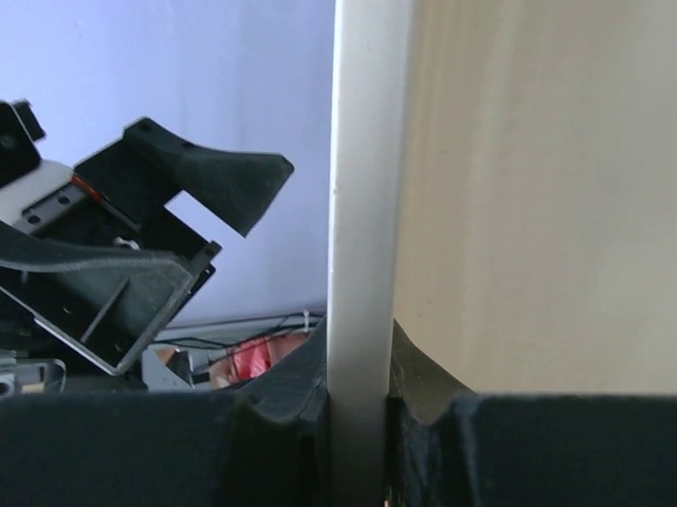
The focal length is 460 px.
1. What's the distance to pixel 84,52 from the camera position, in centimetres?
~53.4 centimetres.
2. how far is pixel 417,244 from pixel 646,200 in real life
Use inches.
~5.0 inches.
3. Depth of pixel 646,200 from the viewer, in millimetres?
~235 millimetres.
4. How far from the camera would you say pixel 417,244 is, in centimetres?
~23.6 centimetres.
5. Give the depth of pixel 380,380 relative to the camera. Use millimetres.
~81 millimetres.
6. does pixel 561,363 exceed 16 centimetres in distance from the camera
Yes.
